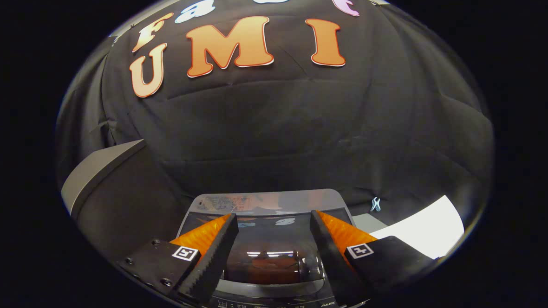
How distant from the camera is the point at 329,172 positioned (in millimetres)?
807

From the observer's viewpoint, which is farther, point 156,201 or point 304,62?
point 156,201

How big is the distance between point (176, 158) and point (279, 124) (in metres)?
0.616

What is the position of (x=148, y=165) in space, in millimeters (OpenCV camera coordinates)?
(-874, 90, 788)

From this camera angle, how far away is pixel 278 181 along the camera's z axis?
0.817 m

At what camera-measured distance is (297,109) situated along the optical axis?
0.608 metres

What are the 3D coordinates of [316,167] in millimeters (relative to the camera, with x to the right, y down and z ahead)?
(224, 80, 780)

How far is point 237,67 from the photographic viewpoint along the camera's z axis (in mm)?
499

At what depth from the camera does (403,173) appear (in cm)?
83.5

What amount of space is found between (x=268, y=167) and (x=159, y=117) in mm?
666

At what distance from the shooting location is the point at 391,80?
0.517 m

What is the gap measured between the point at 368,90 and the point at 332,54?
0.259 meters

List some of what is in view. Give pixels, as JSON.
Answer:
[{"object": "grey slanted panel", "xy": [98, 173]}, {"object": "white sheet", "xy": [426, 233]}, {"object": "washing machine lid", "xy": [270, 256]}]

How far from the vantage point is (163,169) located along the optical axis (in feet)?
2.632

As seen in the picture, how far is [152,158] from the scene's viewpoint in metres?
0.753

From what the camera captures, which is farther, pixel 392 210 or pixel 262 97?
pixel 392 210

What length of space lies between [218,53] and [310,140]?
61.3 centimetres

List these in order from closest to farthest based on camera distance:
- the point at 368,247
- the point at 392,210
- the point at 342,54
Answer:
1. the point at 368,247
2. the point at 342,54
3. the point at 392,210
